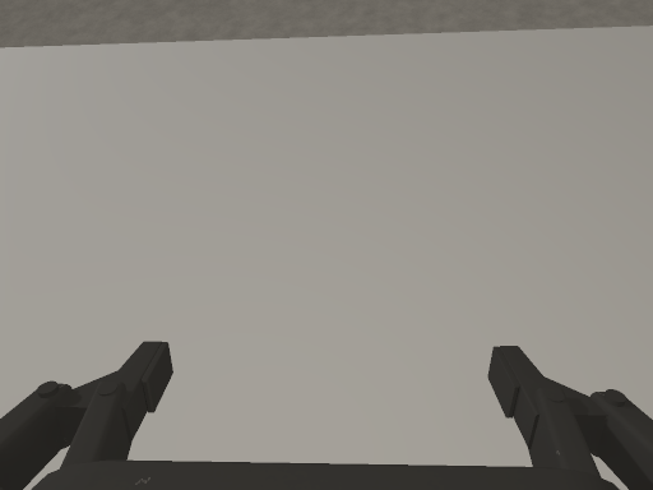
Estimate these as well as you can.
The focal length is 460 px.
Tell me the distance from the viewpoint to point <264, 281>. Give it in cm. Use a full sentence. The depth of point <264, 281> is 20.8cm.
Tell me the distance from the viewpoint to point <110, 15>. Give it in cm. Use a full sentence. The depth of point <110, 15> is 207.0cm.
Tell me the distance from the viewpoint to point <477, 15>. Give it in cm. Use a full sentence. The depth of point <477, 15> is 173.0cm.
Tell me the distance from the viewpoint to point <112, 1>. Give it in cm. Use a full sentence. The depth of point <112, 1> is 213.0cm.
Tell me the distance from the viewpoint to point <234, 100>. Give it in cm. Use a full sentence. The depth of point <234, 100> is 27.4cm.
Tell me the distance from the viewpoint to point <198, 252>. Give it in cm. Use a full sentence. The depth of point <198, 252> is 22.1cm.
